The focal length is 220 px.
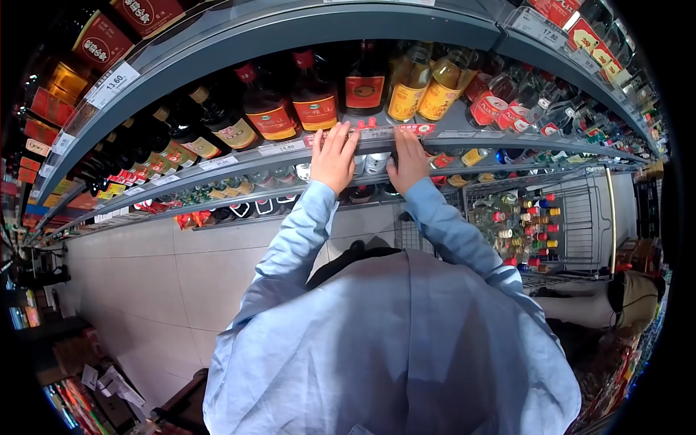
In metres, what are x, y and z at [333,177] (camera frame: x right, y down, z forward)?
(-0.005, -0.072, 0.421)

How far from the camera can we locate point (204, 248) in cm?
133.8

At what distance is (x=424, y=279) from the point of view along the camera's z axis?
23.6 centimetres

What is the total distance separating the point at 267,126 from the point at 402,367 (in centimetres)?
43.9

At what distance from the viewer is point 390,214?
1.286m

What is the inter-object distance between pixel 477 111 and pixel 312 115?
1.256ft

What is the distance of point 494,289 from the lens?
20.9cm

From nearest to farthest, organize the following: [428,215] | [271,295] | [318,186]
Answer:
[271,295], [428,215], [318,186]

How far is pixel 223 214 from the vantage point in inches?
42.00

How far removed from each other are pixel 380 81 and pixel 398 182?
19.7cm

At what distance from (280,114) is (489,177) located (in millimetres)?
1127

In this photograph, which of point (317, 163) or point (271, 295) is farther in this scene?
point (317, 163)

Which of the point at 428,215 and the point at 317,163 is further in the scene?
the point at 317,163

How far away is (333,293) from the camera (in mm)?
218

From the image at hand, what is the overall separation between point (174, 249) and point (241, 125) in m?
1.475

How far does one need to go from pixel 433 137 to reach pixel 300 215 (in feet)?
1.121

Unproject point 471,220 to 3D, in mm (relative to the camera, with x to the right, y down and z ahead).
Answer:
(501, 18, 715)

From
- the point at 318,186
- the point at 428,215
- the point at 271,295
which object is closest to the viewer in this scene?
the point at 271,295

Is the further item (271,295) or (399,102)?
(399,102)

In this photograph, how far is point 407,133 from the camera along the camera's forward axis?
40.7 cm

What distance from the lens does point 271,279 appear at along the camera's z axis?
35.0 centimetres

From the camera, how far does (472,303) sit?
0.623ft

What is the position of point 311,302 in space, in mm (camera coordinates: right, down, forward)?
(-24, 87, 210)
